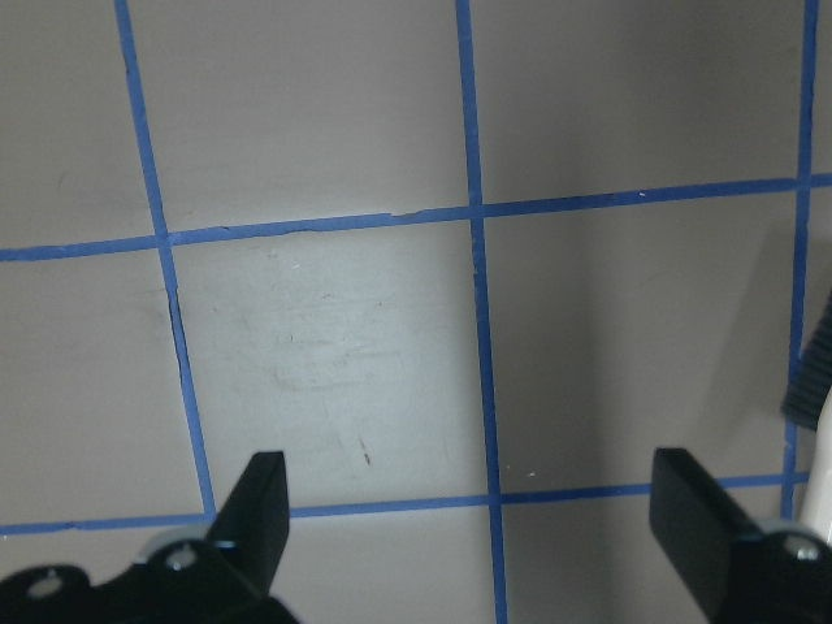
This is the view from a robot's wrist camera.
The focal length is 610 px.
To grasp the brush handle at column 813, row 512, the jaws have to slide right.
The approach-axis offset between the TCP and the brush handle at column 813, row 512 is 26.3 centimeters.
